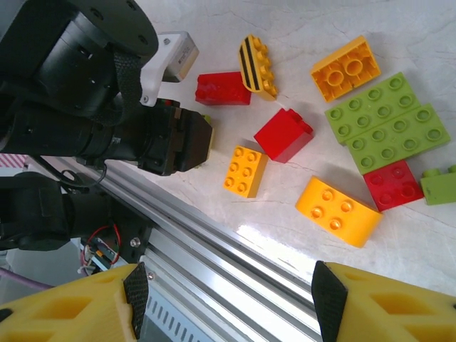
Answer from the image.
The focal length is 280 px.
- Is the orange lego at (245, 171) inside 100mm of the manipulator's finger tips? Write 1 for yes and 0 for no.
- 0
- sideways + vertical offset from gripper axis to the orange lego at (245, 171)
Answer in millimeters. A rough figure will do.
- 18mm to the right, then 51mm down
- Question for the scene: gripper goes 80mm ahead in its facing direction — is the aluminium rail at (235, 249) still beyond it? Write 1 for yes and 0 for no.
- 1
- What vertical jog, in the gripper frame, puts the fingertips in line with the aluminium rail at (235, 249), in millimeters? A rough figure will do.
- 140mm down
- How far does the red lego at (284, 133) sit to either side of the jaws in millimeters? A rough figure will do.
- 51mm to the right
